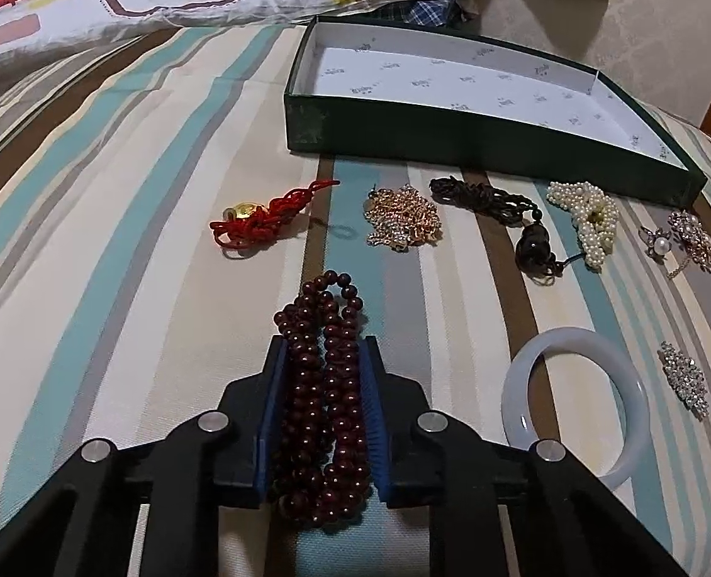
| depth of the spot at (264, 303) | 142 mm. |
| viewer distance to the spot at (614, 323) | 153 mm. |
| the spot at (343, 6) camera range | 618 mm. |
| the spot at (328, 222) camera range | 172 mm. |
| the spot at (352, 241) distance to camera | 167 mm. |
| further back: the spot at (184, 239) or the spot at (250, 133) | The spot at (250, 133). |
| dist the spot at (352, 241) to the spot at (184, 239) | 74 mm. |
